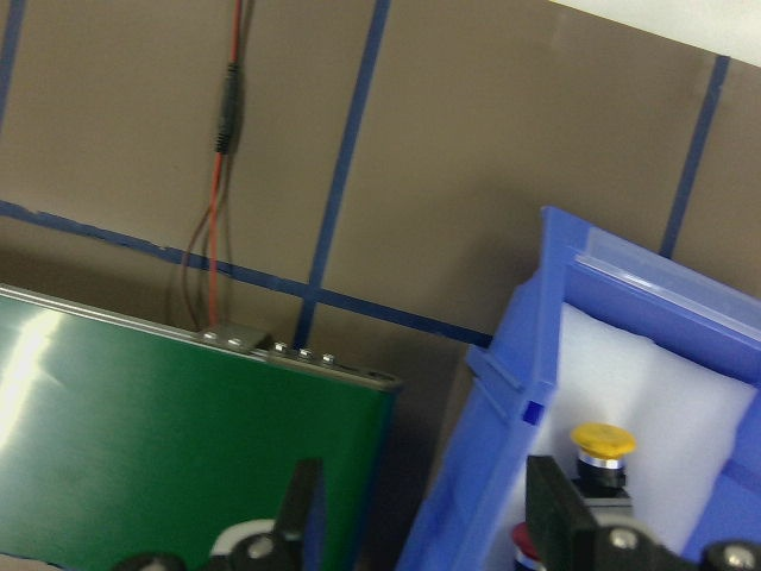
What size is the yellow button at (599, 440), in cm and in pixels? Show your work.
Physical size ≈ 3.9 cm
Endpoints: (572, 438), (636, 444)
Apparent size = sqrt((636 - 572)^2 + (444 - 438)^2) = 64 px
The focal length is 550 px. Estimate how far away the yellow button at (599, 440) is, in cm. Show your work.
Distance = focal length * physical size / apparent size = 550 * 3.9 / 64 = 33.5 cm
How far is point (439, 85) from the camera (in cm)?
38.1
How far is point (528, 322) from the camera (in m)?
0.310
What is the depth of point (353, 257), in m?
0.389
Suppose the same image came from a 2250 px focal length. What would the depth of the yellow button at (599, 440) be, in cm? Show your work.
Distance = focal length * physical size / apparent size = 2250 * 3.9 / 64 = 137.1 cm
